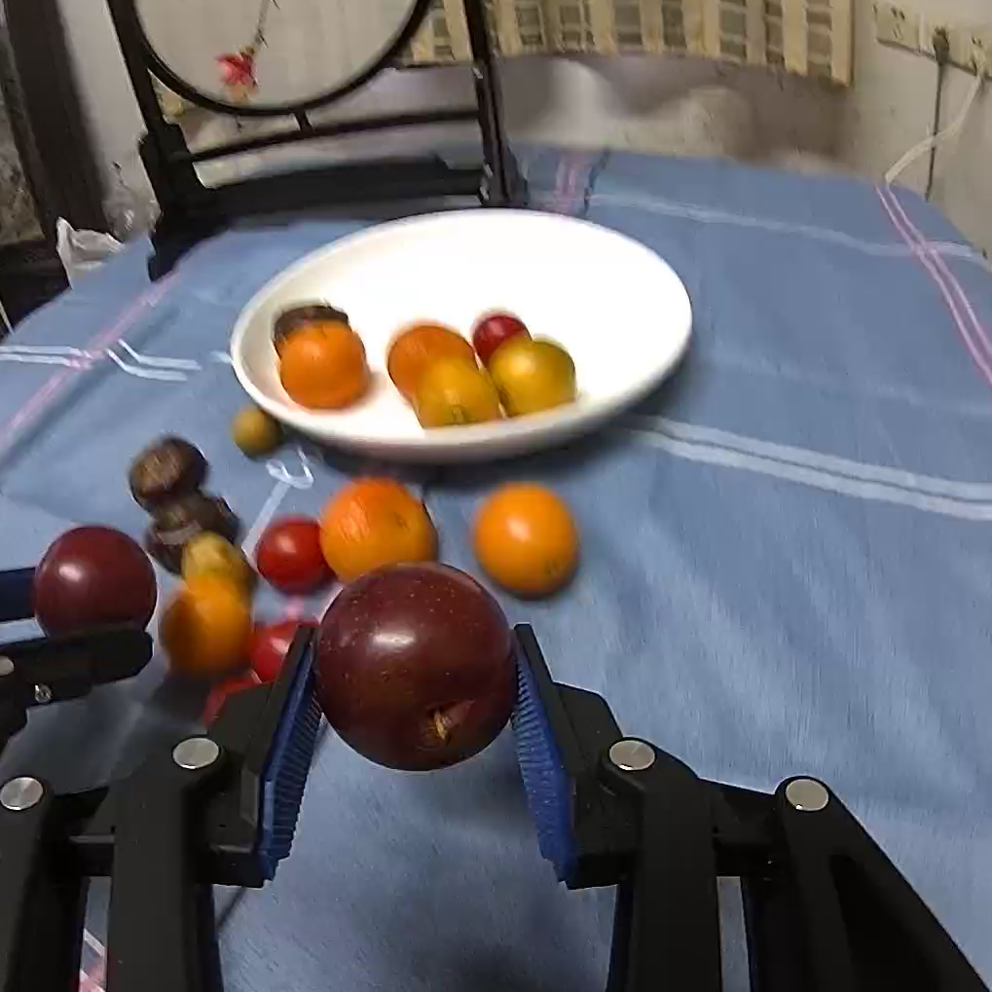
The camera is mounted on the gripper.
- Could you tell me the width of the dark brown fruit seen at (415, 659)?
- approx. 1.4 inches
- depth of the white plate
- approx. 13.9 inches
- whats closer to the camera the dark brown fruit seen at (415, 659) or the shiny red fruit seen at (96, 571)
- the dark brown fruit
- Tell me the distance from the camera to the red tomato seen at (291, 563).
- approx. 8.9 inches
